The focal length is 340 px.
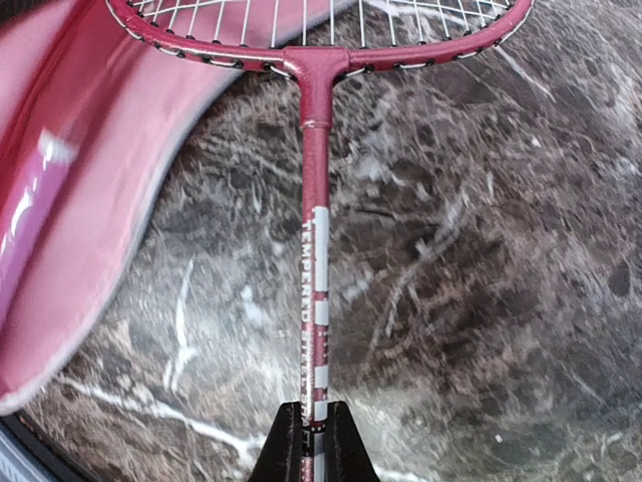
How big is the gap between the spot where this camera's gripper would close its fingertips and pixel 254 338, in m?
0.062

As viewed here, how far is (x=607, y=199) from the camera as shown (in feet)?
0.392

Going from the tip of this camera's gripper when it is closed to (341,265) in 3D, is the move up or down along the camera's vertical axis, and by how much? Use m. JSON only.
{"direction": "up", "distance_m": 0.042}

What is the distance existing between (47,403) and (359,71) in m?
0.278

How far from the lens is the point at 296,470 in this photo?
6.4 centimetres

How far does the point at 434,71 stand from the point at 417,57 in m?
0.056

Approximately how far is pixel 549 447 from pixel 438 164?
0.492 ft

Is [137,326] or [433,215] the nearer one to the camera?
[433,215]

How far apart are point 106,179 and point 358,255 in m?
0.142

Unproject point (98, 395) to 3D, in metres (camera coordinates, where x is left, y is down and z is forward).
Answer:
(0.130, 0.093, 0.167)

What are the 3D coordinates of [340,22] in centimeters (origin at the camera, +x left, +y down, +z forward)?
(-1.4, -10.7, 14.4)

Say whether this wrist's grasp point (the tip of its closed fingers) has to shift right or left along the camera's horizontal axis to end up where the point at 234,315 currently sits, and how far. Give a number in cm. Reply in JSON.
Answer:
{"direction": "left", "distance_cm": 3.6}

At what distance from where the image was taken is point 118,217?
16.4 centimetres

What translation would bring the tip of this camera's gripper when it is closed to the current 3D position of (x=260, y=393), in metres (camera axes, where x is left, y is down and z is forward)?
(0.024, 0.018, 0.055)

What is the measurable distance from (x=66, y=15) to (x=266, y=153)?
0.214 m

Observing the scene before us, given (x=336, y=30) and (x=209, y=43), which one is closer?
(x=209, y=43)

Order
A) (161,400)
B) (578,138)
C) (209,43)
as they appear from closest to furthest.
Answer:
(209,43) < (578,138) < (161,400)

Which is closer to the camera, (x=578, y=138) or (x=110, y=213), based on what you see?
(x=578, y=138)

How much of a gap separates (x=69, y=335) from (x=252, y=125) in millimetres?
168

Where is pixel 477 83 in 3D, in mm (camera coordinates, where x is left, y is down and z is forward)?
(-75, -71, 132)

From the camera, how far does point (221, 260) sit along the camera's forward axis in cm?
15.2

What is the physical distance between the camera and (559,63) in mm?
124

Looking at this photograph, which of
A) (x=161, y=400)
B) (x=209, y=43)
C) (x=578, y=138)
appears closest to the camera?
(x=209, y=43)

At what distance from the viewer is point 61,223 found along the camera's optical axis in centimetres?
17.2

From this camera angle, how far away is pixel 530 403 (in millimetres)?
125

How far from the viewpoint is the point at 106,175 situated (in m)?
0.166

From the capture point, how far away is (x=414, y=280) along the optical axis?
5.39 inches
